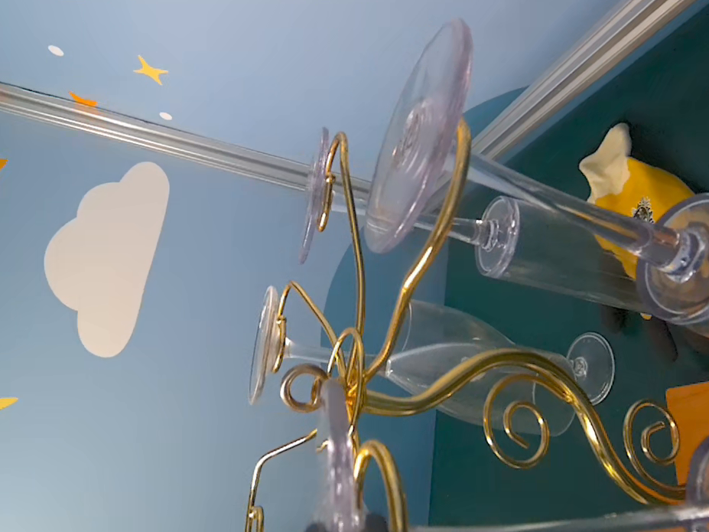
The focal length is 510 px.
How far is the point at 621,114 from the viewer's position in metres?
0.563

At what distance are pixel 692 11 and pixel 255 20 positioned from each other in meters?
0.450

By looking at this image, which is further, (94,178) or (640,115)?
(94,178)

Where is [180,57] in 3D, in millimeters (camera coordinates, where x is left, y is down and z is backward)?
(236, -265, -679)

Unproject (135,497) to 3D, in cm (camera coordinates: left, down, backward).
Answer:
(32.9, 32.2, -76.8)

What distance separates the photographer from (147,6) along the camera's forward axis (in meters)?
0.594

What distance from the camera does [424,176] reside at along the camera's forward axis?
143mm

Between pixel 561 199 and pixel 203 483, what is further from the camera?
pixel 203 483

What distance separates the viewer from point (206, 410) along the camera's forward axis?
0.823 metres

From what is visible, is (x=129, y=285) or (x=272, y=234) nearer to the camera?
(x=129, y=285)

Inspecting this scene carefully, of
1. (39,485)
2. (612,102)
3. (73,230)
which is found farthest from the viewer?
(73,230)

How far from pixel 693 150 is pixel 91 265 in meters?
0.813

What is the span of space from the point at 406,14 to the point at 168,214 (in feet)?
1.708

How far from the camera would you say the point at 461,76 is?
0.138 m

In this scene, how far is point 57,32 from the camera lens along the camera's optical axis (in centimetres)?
66.2

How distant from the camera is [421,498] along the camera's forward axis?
854mm

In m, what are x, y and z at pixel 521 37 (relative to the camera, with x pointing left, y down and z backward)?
(-0.183, -0.237, -0.569)

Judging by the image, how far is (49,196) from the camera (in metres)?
0.821

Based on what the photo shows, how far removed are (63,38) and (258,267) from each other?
43.0 centimetres

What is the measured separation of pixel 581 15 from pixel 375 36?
0.218 meters

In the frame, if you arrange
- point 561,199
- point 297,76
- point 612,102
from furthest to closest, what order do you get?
point 297,76 → point 612,102 → point 561,199

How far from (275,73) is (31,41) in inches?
13.64

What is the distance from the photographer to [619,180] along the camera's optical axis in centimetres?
50.9
